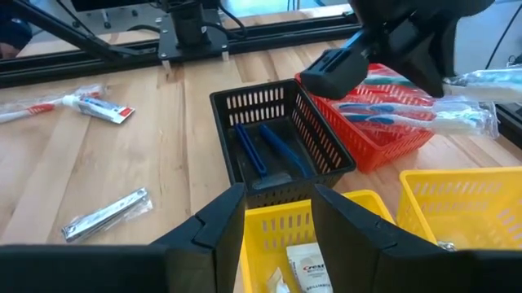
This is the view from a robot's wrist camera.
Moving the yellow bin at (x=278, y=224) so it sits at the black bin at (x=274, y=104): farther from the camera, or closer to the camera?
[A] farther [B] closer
A
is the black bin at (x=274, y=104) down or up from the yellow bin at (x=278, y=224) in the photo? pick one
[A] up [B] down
A
